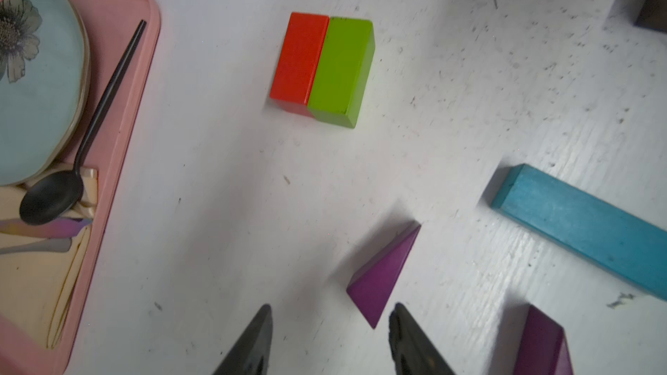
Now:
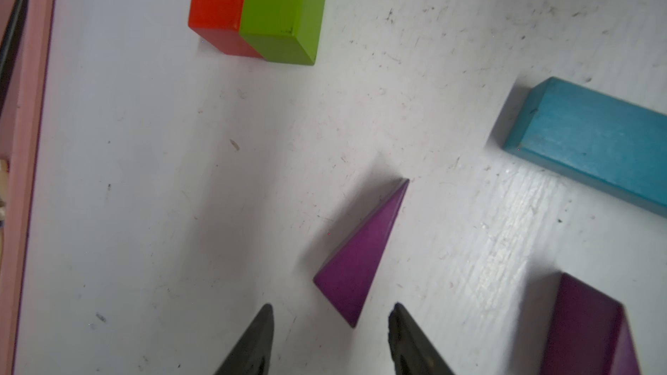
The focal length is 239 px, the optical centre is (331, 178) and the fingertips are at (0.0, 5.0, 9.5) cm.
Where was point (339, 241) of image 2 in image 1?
[363, 263]
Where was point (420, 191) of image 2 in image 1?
[428, 231]
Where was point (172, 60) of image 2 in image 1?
[244, 111]
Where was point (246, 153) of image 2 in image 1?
[295, 187]
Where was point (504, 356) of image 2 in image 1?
[485, 366]
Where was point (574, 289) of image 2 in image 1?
[537, 318]
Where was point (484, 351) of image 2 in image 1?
[470, 361]
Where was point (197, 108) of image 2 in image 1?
[259, 149]
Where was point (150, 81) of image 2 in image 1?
[225, 124]
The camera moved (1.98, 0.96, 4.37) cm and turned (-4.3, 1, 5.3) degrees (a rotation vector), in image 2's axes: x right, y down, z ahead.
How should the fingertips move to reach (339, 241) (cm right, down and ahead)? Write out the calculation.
In image 1: (363, 263)
Lens distortion: small
With the camera's turn undone = (363, 263) rotated by (4.3, -1, -5.3) degrees = (365, 240)
Shift in x = 365 - 339 = 26 px
Pixels from centre = 365 - 331 = 34 px
Depth = (focal length · move right - pixels from centre · move ahead) / shift = (239 · 1.98 - 34 · 4.37) / 26 = (473.22 - 148.58) / 26 = 324.64 / 26 = 12.5 cm
Right of the camera ≈ 0.4 cm
Down from the camera ≈ 3.1 cm
Offset = (right, down, depth) - fingertips = (0.4, 3.1, 12.5) - (0.0, 5.0, 9.5) = (0.4, -1.9, 3.0) cm
Would closing now pinch that exact spot? no
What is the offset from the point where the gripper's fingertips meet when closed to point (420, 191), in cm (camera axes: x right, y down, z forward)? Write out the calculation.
In image 1: (428, 231)
Lens distortion: small, but non-square pixels can throw off triangulation
Depth ≈ 12.1 cm
Right of the camera = (x - centre x) · depth / focal length = (420 - 331) · 12.1 / 239 = 4.5 cm
Down from the camera = (y - centre y) · depth / focal length = (191 - 178) · 12.1 / 239 = 0.7 cm
Offset = (right, down, depth) - fingertips = (4.5, 0.7, 12.1) - (0.0, 5.0, 9.5) = (4.5, -4.3, 2.6) cm
Would closing now pinch that exact spot? no
